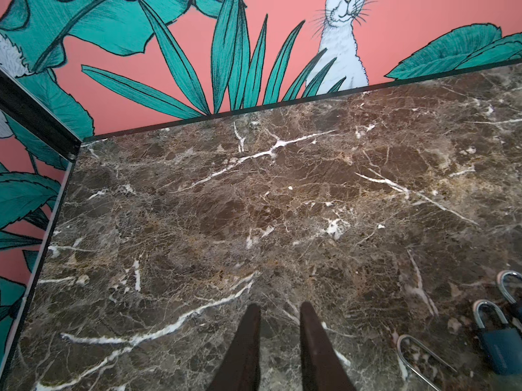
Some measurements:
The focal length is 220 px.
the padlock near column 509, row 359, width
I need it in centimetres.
3.9
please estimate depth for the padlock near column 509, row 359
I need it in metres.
0.216
